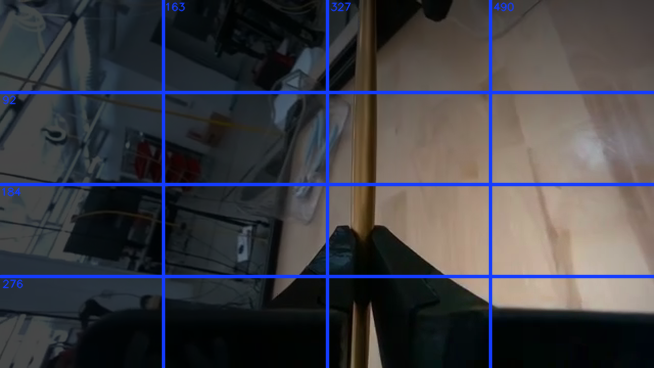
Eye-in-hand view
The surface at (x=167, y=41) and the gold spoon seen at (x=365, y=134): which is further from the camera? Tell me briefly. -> That's the surface at (x=167, y=41).
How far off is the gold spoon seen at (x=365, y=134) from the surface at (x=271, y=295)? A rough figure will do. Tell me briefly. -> About 23 inches, straight-line.
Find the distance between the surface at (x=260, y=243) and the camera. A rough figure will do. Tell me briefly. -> The camera is 131 inches from the surface at (x=260, y=243).
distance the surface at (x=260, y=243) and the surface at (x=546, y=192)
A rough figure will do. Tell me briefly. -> Looks like 128 inches.
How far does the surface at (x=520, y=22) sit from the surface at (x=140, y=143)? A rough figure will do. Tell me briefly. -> approx 204 inches
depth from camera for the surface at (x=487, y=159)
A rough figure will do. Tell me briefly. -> 12 inches, roughly.
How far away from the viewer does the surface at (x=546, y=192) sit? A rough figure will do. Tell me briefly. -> That's 10 inches.
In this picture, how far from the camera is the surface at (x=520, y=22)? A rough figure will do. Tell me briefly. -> The surface at (x=520, y=22) sits about 13 inches away.
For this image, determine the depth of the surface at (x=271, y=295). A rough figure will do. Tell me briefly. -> That's 25 inches.
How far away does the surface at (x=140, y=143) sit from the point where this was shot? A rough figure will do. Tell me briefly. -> 182 inches or so.
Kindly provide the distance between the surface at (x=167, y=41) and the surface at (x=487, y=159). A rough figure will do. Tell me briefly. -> I'd say 227 inches.
